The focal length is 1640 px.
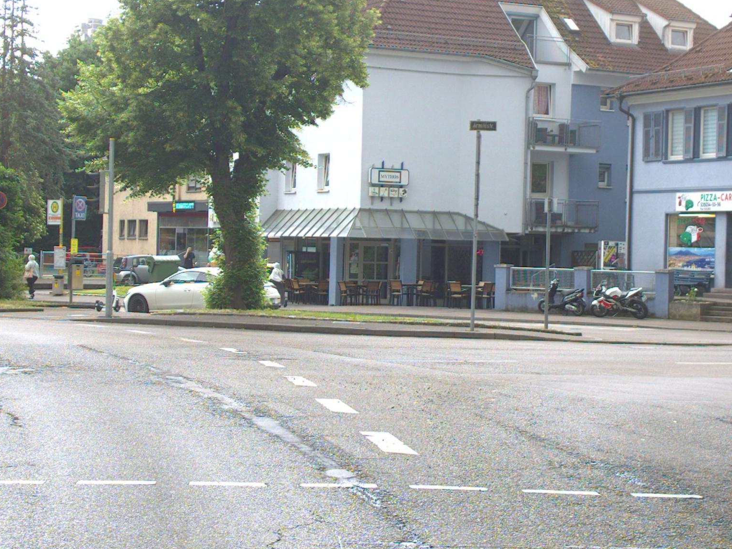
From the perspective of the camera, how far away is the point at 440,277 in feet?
198

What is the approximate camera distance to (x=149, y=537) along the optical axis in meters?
8.61

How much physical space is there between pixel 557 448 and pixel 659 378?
9747mm

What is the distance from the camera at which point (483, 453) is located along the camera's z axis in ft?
41.5

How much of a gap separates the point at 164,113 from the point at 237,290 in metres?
4.48

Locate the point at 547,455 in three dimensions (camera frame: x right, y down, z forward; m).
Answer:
(1.42, 1.40, 12.90)

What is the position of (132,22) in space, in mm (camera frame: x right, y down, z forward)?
(-5074, -5440, 35698)

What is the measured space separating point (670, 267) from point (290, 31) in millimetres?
19518

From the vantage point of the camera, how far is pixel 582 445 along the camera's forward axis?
13683 millimetres

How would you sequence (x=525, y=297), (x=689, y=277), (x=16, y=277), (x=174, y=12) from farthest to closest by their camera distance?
(x=525, y=297)
(x=689, y=277)
(x=16, y=277)
(x=174, y=12)

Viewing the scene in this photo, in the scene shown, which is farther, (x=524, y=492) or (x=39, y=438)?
(x=39, y=438)

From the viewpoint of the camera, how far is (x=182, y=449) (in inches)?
490

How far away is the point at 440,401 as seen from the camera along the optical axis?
56.3 feet

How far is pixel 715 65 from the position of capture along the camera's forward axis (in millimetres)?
52928

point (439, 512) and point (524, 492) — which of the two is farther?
point (524, 492)

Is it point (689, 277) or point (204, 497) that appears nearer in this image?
point (204, 497)

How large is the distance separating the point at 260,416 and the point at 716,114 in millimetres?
39407

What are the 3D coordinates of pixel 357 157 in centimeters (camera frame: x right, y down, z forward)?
(-28, -409, 5760)

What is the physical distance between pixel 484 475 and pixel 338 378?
8.57 m

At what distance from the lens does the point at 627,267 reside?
53590 mm

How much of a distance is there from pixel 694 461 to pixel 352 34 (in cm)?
2254

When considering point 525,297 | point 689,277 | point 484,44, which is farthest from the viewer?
point 484,44

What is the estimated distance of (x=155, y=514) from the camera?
9.30 metres
